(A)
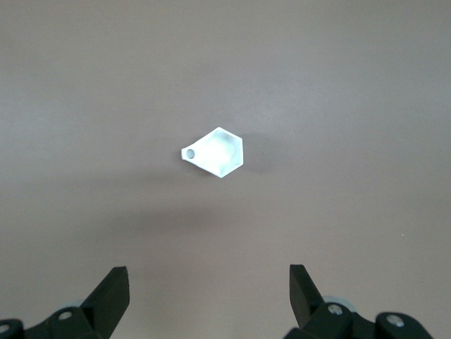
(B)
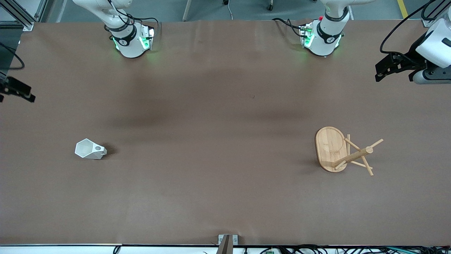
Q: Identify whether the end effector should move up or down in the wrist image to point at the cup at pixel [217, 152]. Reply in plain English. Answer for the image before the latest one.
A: Move the hand up.
